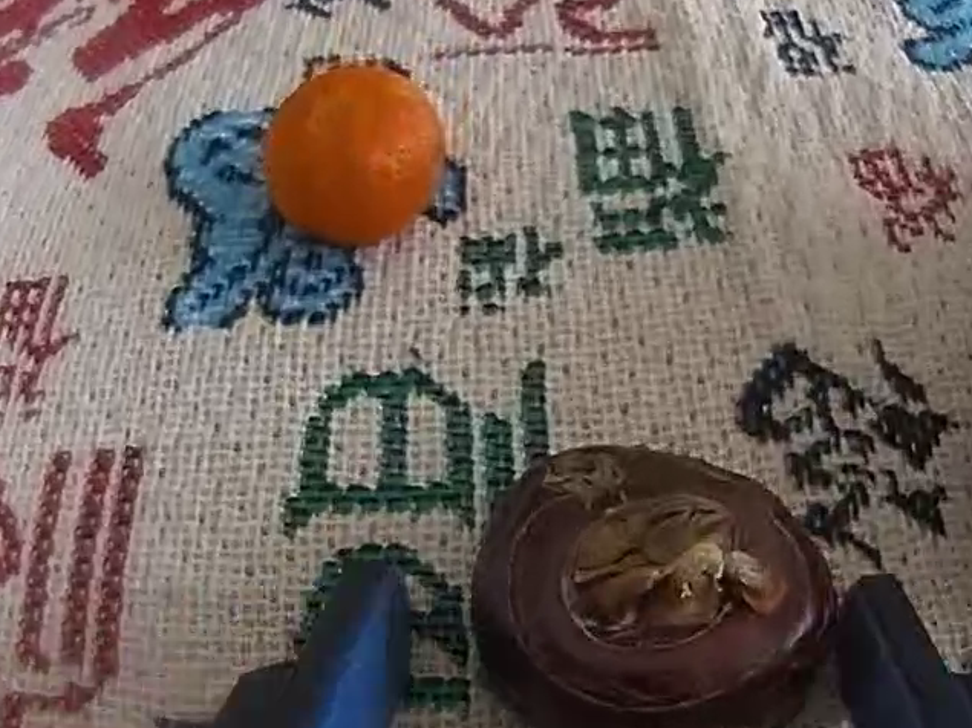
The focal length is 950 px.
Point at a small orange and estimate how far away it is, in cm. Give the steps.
Location: (354, 149)
Edge pixels: (326, 239), (383, 67)
Size in pixels = √((383 − 326)² + (239 − 67)²) = 181 px
True size ≈ 3.0 cm
Distance from the camera = focal length × true size / size in pixels = 950 × 3.0 / 181 = 15.7 cm
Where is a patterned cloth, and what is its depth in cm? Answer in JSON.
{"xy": [39, 438], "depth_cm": 13.4}
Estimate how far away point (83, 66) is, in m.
0.190
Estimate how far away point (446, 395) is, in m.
0.142
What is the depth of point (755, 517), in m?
0.110
